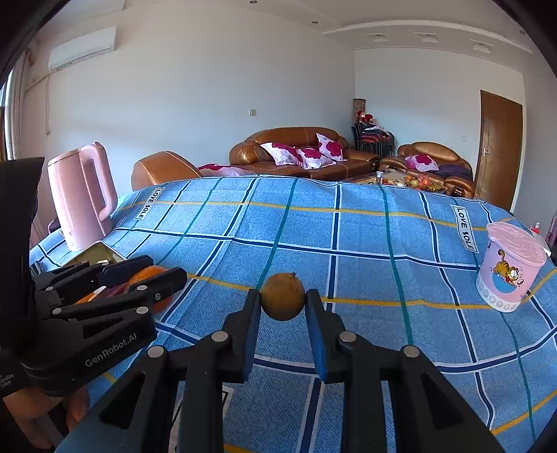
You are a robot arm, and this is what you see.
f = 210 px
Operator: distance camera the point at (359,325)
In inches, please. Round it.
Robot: 7 in
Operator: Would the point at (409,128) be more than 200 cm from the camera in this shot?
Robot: Yep
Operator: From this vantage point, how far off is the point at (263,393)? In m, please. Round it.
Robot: 0.13 m
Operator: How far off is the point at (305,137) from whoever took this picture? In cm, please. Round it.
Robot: 272 cm
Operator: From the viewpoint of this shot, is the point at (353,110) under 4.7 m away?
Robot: Yep
